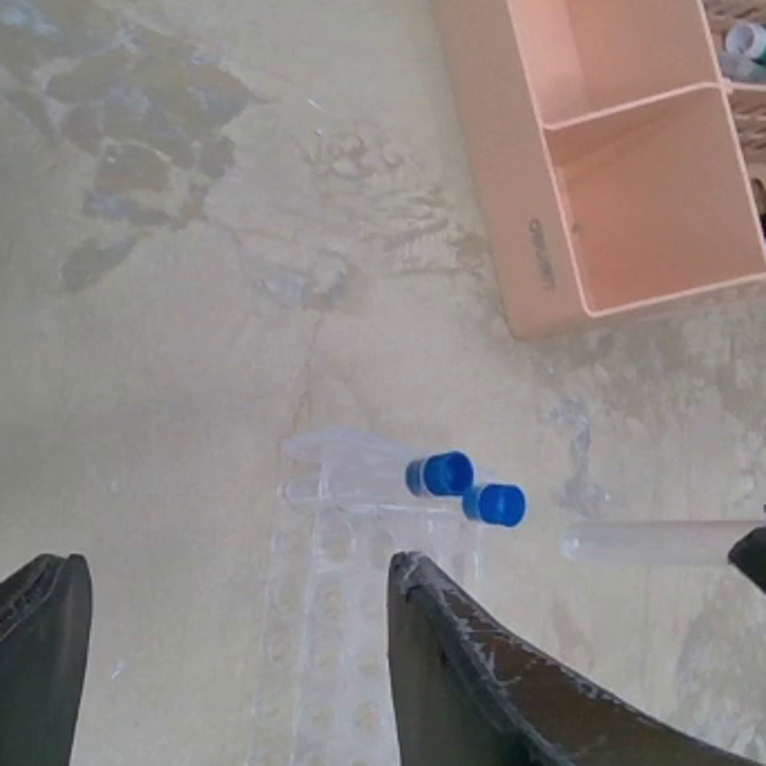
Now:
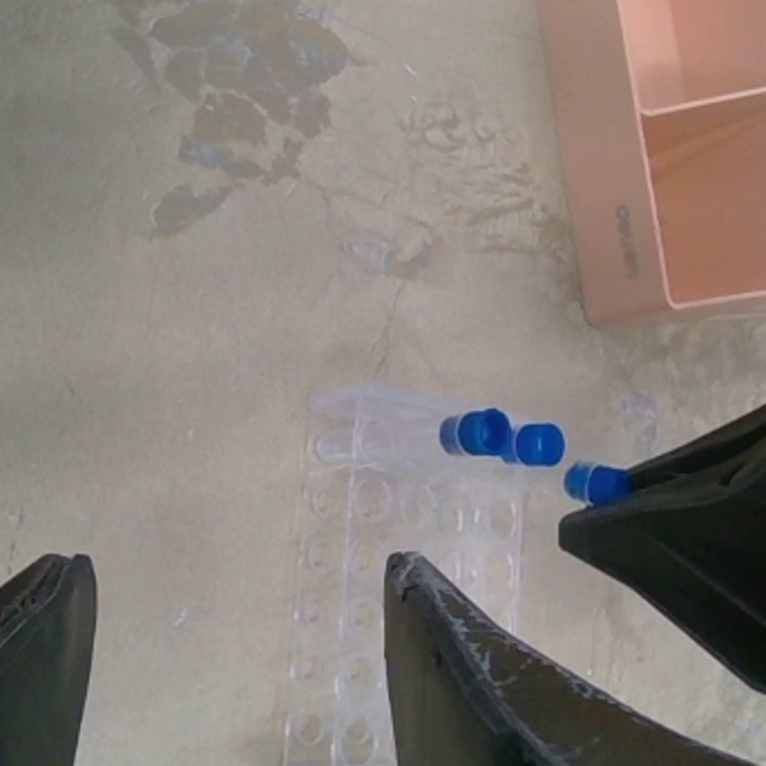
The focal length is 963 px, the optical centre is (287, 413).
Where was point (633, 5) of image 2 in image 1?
[531, 21]
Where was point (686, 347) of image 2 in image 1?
[614, 350]
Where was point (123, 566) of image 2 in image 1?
hidden
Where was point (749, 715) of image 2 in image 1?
[706, 708]
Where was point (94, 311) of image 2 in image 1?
[7, 373]
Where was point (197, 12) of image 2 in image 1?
[91, 66]
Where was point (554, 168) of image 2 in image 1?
[467, 187]
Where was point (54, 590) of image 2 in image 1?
on the gripper
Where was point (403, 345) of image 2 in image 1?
[325, 376]
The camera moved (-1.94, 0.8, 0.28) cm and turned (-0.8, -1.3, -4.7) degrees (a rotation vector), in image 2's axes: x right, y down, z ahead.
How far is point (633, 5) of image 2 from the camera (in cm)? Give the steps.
In image 1: (531, 21)
Lens distortion: small
Without the rotation = (531, 21) rotated by (0.8, 1.3, 4.7) degrees = (588, 25)
Shift in x = 588 - 633 = -45 px
Pixels from centre = 588 - 287 = 301 px
Depth = (focal length * move right - pixels from centre * move ahead) / shift = (963 * (-1.94) - 301 * 0.28) / (-45) = (-1868.22 - 84.28) / (-45) = -1952.5 / (-45) = 43.4 cm
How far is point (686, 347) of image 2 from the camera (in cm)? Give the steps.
In image 1: (614, 350)
Lens distortion: small
Without the rotation = (614, 350) rotated by (0.8, 1.3, 4.7) degrees = (643, 364)
Shift in x = 643 - 686 = -43 px
Pixels from centre = 643 - 287 = 356 px
Depth = (focal length * move right - pixels from centre * move ahead) / shift = (963 * (-1.94) - 356 * 0.28) / (-43) = (-1868.22 - 99.68) / (-43) = -1967.9 / (-43) = 45.8 cm
